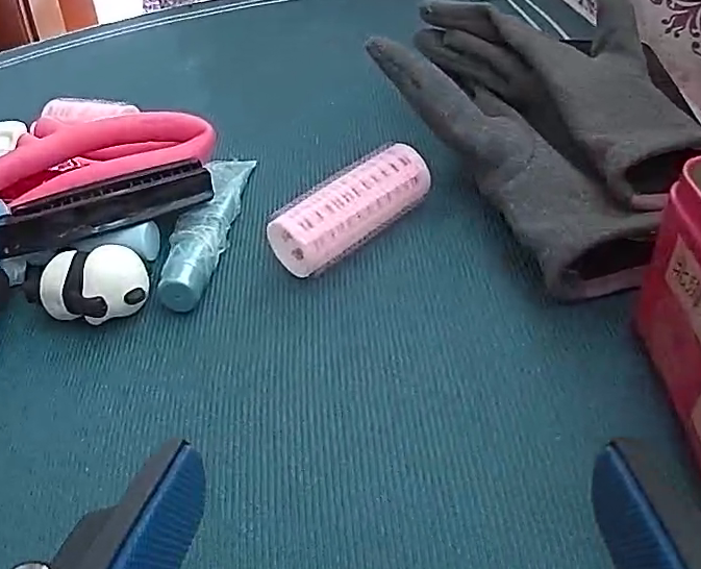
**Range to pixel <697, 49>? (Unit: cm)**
Roughly 35.8 cm

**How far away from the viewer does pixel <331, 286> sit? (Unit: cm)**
Roughly 25.4 cm

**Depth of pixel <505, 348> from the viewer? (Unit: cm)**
Roughly 21.9 cm

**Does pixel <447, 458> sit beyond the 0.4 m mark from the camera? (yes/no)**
No

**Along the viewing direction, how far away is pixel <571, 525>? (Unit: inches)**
Roughly 6.5 in

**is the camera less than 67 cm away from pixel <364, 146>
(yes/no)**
Yes

